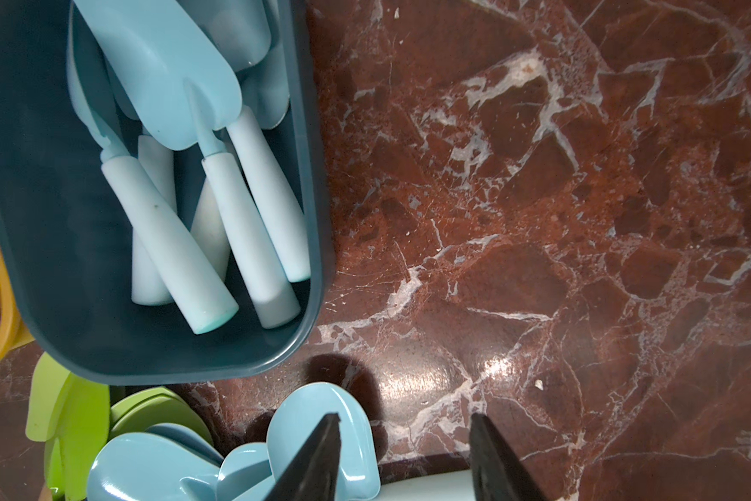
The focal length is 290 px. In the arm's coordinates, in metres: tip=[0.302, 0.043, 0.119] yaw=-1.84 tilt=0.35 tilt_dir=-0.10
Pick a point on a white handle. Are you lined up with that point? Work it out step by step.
White handle: at (207, 304)
Spot straight below the gripper: (416, 316)
Error right in the picture ≈ -0.117 m
Error up in the picture ≈ 0.019 m
Picture right, in the arm's axes = (cos(yaw), sin(yaw)) = (cos(-1.84), sin(-1.84)) = (-0.266, -0.964)
Picture up, in the arm's axes = (-sin(yaw), cos(yaw)) = (0.964, -0.266)
Move = error right × picture right + error up × picture up = -0.117 × (-0.266, -0.964) + 0.019 × (0.964, -0.266) = (0.049, 0.108) m
Goal = tip + move = (0.302, 0.043) + (0.049, 0.108) = (0.351, 0.151) m
Length of the move = √(0.049² + 0.108²) = 0.119 m
Lined up (within 0.02 m)? 0.119 ≥ 0.02, so no
